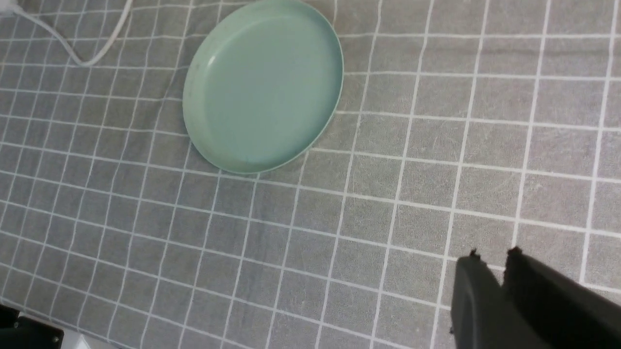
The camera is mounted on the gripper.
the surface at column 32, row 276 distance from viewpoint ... 566 millimetres
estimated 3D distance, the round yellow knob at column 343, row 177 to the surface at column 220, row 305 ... not found
